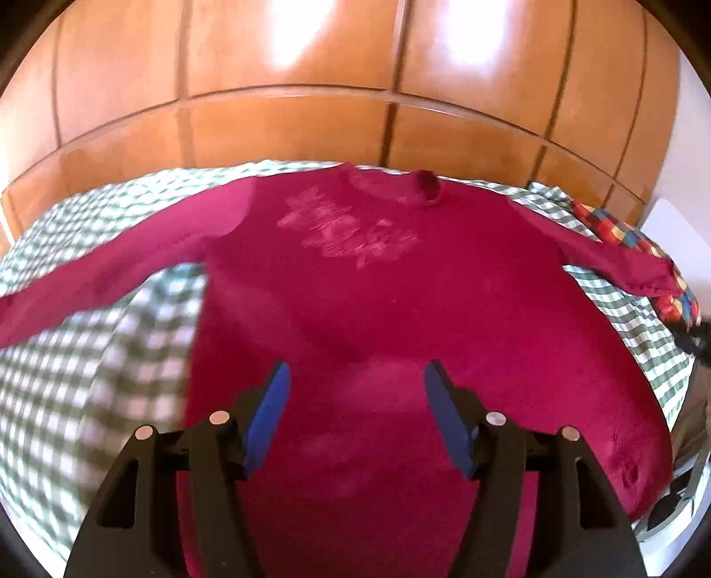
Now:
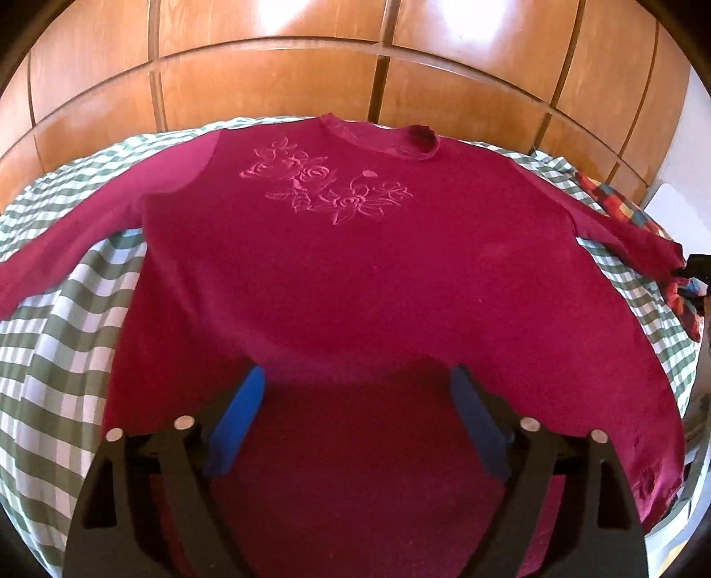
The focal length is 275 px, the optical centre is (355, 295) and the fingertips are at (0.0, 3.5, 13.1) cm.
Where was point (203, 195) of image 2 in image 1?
[251, 240]
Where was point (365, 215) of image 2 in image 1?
[383, 260]
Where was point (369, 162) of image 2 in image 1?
[384, 212]
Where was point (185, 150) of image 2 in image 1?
[227, 194]
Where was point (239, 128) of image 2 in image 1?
[270, 175]
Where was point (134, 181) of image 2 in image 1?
[182, 219]
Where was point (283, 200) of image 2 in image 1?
[316, 247]
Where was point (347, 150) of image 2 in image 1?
[365, 201]
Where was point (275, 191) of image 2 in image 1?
[309, 240]
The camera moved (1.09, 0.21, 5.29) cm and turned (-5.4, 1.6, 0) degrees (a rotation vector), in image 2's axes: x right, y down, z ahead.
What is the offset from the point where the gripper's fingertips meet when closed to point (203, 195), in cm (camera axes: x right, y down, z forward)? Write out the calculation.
Same point in image 1: (251, 240)
Lens distortion: too large to triangulate
Depth ≈ 17.2 cm
Right of the camera ≈ -11.3 cm
Down from the camera ≈ -7.5 cm
From the fingertips = (right, down, depth) - fingertips = (-11.3, -7.5, 17.2) - (0.0, 3.5, 13.1) = (-11.3, -11.0, 4.1) cm
Between the fingers? no
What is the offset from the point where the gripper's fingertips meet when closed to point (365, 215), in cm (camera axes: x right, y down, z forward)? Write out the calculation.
Same point in image 1: (383, 260)
Lens distortion: too large to triangulate
Depth ≈ 18.0 cm
Right of the camera ≈ 0.7 cm
Down from the camera ≈ -5.4 cm
From the fingertips = (right, down, depth) - fingertips = (0.7, -5.4, 18.0) - (0.0, 3.5, 13.1) = (0.7, -8.9, 4.9) cm
Between the fingers? no
